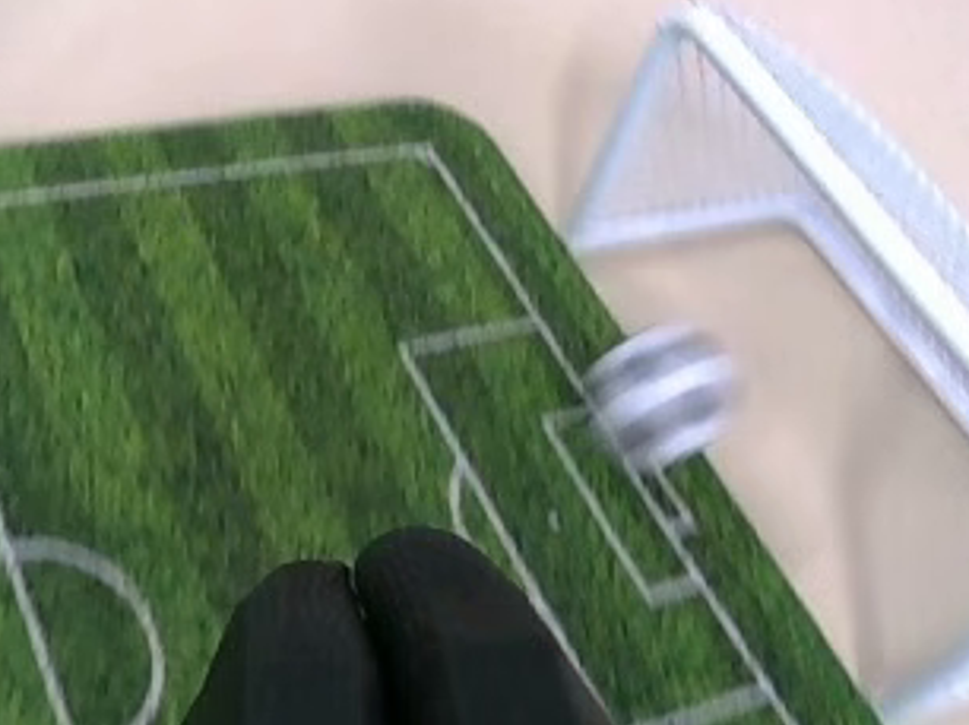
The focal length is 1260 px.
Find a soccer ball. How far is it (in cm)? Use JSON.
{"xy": [660, 387], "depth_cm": 20.4}
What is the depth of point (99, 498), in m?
0.17
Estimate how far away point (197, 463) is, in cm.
18.3
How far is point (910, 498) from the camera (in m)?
0.23
